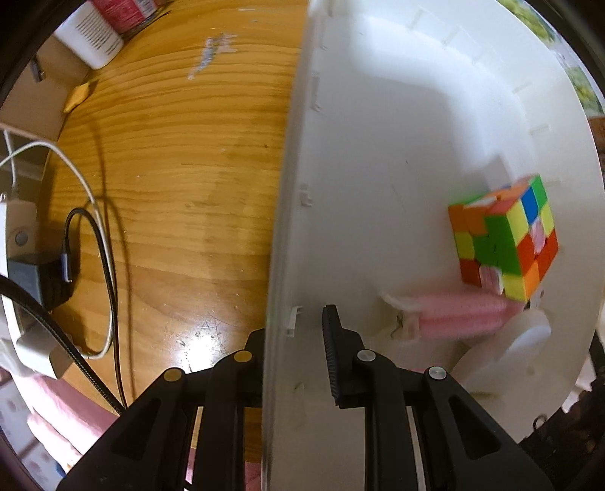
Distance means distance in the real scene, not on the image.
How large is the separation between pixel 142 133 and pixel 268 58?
22.7 centimetres

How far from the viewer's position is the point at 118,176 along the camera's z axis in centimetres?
26.2

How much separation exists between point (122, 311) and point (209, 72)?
40.0 centimetres

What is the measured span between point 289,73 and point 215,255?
0.28 metres

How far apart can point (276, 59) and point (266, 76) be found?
0.04 m

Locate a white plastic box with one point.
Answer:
[287,188]

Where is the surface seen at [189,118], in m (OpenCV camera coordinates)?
(-0.163, -0.193, 0.264)

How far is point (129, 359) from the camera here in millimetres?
281

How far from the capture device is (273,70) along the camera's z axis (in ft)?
0.87

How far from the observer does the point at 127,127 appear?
10.12 inches

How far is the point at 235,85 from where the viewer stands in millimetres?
264

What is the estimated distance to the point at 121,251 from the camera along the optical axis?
0.27 m

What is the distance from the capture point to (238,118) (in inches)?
10.56

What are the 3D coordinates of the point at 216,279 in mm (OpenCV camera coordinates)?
(-111, 34, 281)

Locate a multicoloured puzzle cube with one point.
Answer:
(503, 241)

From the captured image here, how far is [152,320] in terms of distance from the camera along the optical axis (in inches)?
11.02
